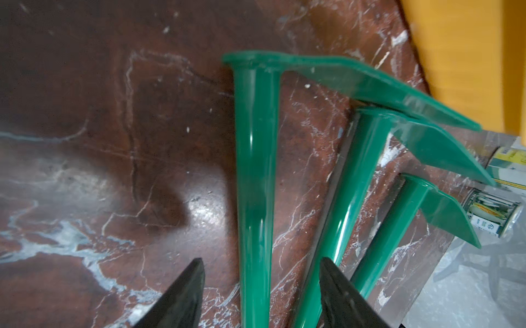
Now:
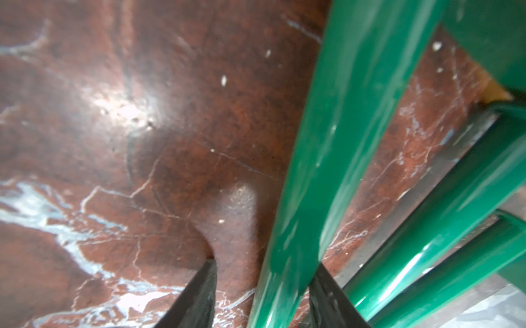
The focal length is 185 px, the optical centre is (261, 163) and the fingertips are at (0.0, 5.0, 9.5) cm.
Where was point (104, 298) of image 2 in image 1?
[118, 313]
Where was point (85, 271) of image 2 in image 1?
[104, 287]
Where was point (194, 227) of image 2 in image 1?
[184, 231]
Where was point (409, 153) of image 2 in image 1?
[319, 147]
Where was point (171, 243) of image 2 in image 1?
[168, 249]
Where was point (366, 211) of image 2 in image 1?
[307, 194]
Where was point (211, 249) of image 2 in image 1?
[199, 248]
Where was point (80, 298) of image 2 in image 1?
[99, 317]
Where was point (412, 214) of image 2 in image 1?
[335, 187]
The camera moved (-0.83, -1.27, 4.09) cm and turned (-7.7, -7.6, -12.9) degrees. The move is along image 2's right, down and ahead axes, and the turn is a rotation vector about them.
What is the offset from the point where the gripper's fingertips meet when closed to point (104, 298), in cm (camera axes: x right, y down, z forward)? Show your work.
In image 1: (118, 313)
Lens distortion: small
Without the rotation = (118, 313) rotated by (7.7, 7.6, 12.9) degrees = (141, 239)
Parallax in y = 239 - 298 = -59 px
Pixels from centre = 239 - 163 = 76 px
Depth = (focal length * move down - pixels from centre * move ahead) / parallax = (185 * (-1.27) - 76 * 4.09) / (-59) = (-234.95 - 310.84) / (-59) = -545.79 / (-59) = 9.3 cm
Right of the camera ~ -7.9 cm
Down from the camera ~ 6.4 cm
Offset = (right, down, depth) - fingertips = (-7.9, 6.4, 9.3) - (0.0, 5.0, 9.5) = (-7.9, 1.4, -0.2) cm
Between the fingers? no
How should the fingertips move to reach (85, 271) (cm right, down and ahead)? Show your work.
In image 1: (104, 287)
Lens distortion: small
Without the rotation = (104, 287) rotated by (7.7, 7.6, 12.9) degrees = (133, 215)
Parallax in y = 215 - 271 = -56 px
Pixels from centre = 215 - 163 = 52 px
Depth = (focal length * move down - pixels from centre * move ahead) / parallax = (185 * (-1.27) - 52 * 4.09) / (-56) = (-234.95 - 212.68) / (-56) = -447.63 / (-56) = 8.0 cm
Right of the camera ~ -7.7 cm
Down from the camera ~ 4.4 cm
Offset = (right, down, depth) - fingertips = (-7.7, 4.4, 8.0) - (0.0, 5.0, 9.5) = (-7.7, -0.6, -1.5) cm
Between the fingers? no
